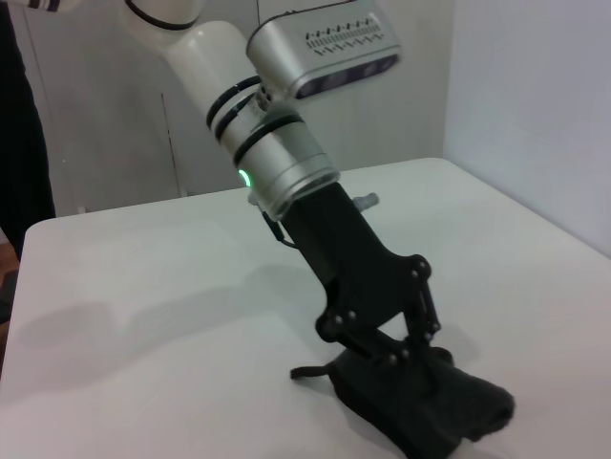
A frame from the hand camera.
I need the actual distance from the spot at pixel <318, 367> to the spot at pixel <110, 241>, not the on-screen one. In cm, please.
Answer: 32.7 centimetres
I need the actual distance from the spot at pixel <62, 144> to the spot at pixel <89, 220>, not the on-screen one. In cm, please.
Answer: 126.1 centimetres
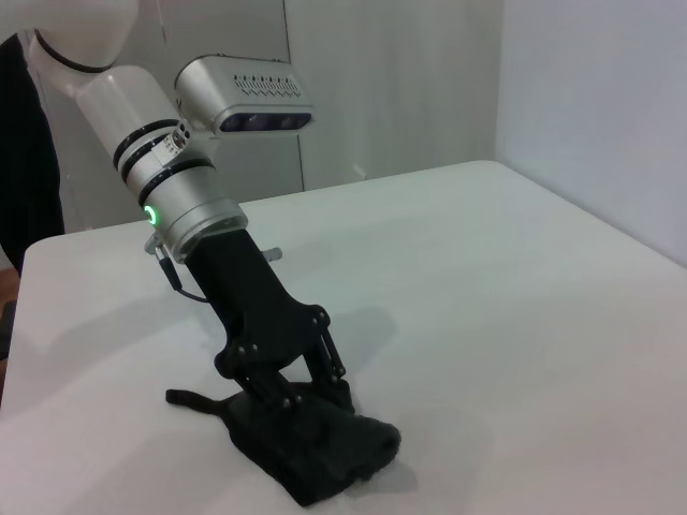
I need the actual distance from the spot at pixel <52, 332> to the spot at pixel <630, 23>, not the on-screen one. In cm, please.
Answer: 59.0 centimetres
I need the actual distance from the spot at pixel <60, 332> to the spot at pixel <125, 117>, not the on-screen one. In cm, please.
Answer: 23.3 centimetres
